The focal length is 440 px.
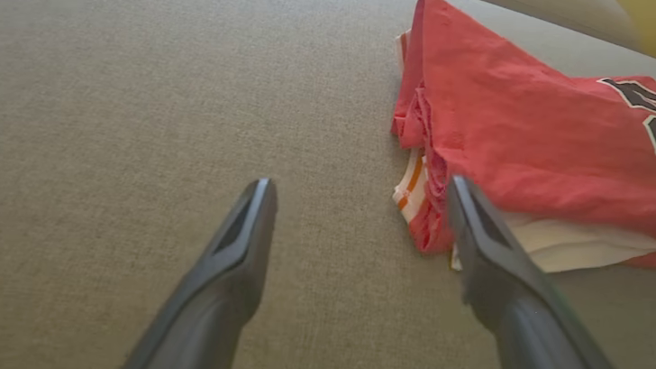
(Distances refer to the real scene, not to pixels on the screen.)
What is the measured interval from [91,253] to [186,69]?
0.119 meters

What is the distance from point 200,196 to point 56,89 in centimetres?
9.8

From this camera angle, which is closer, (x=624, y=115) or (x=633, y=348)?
(x=633, y=348)

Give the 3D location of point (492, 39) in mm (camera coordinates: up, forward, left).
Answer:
(95, 275, -108)

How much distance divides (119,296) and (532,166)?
199 mm

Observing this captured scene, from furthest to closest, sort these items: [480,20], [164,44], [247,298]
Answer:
[480,20]
[164,44]
[247,298]

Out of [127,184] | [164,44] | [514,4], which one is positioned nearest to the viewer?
[127,184]

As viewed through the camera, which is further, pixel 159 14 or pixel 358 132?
pixel 159 14

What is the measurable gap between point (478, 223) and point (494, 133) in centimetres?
15.8

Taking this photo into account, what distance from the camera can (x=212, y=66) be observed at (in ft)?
0.859

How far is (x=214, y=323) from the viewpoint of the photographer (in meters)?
0.073

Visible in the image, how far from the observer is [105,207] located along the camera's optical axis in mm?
194

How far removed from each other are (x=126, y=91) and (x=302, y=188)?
107 millimetres

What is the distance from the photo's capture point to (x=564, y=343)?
2.51 inches

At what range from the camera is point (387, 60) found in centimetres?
30.7

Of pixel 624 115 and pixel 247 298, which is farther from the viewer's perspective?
pixel 624 115

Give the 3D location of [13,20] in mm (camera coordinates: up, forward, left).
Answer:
(97, 261, 185)

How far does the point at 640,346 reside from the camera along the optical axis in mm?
213

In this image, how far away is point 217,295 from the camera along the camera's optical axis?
0.076 meters

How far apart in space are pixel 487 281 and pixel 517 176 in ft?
0.493

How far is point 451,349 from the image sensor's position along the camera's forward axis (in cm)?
19.5

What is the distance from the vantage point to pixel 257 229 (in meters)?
0.089

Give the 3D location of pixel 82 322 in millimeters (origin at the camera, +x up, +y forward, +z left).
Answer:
(-51, 171, 90)
